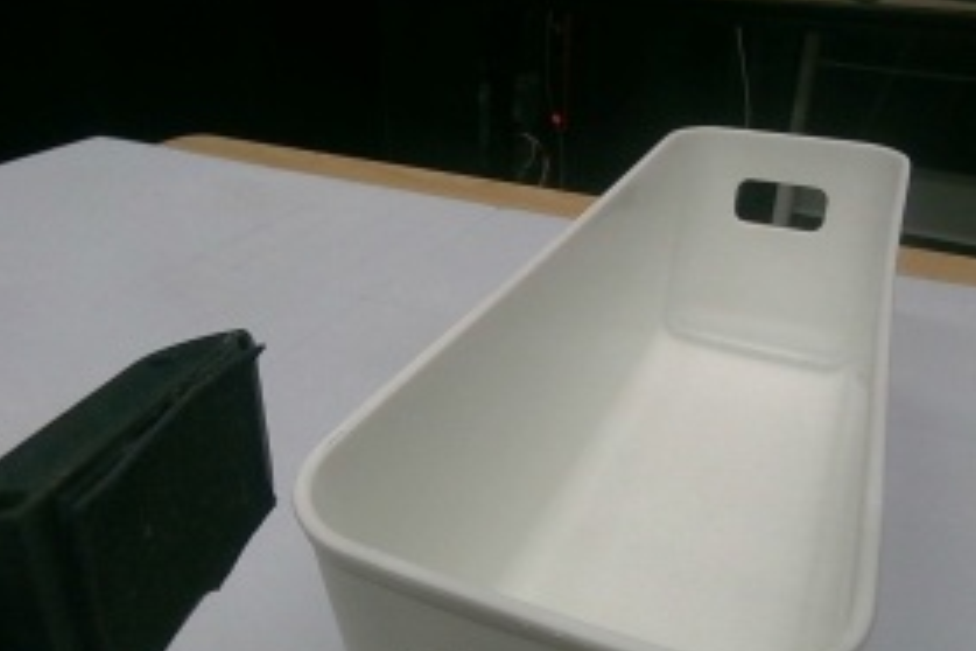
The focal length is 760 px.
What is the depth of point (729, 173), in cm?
34.1
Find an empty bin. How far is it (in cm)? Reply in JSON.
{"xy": [652, 442], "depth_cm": 29.8}
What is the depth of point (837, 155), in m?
0.322
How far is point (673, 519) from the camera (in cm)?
26.1
